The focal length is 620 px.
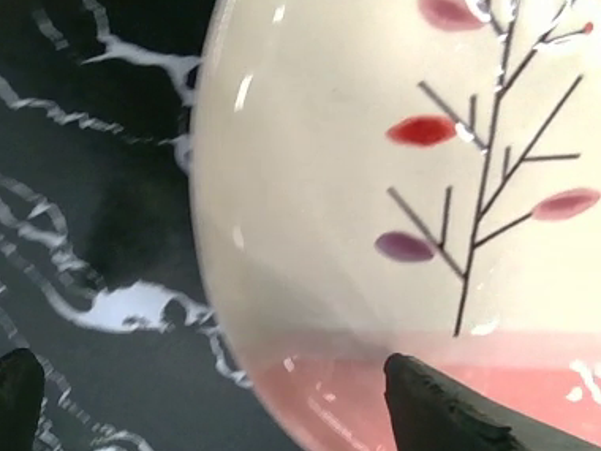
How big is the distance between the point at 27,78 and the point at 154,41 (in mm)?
31

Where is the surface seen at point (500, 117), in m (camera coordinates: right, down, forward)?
(0.040, -0.021, 0.133)

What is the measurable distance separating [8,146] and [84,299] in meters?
0.04

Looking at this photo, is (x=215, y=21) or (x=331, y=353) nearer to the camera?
(x=215, y=21)

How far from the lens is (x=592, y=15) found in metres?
0.12

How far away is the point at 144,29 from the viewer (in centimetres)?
13.3

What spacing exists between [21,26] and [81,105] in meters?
0.02

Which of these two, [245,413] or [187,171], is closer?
[187,171]

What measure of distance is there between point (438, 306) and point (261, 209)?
0.05m

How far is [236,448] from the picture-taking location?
7.08 inches

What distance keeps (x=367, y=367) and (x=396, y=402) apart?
15mm

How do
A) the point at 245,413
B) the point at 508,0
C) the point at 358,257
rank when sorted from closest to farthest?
the point at 508,0, the point at 358,257, the point at 245,413

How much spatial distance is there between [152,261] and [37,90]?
49mm

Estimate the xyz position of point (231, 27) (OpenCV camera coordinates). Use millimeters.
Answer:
(-13, -38, 121)

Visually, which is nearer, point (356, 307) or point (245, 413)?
point (356, 307)

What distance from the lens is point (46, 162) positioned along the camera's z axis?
145mm

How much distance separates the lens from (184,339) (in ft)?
0.54

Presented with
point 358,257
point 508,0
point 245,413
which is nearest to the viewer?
point 508,0

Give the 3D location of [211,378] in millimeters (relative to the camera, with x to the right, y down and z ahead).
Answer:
(-25, 43, 170)

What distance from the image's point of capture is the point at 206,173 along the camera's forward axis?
0.13 m

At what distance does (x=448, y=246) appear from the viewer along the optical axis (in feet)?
0.47

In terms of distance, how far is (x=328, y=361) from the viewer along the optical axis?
0.16 meters

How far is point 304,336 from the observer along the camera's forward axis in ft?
0.50
